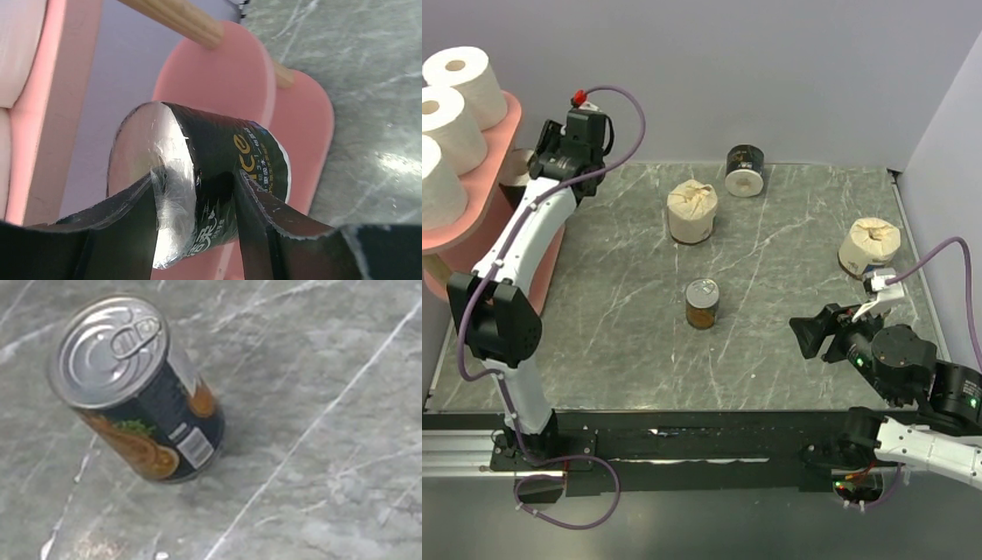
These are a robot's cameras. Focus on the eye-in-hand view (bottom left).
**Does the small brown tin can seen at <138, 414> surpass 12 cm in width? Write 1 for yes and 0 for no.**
0

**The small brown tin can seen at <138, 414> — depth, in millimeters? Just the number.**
394

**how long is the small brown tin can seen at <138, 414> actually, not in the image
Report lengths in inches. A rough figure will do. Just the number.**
5

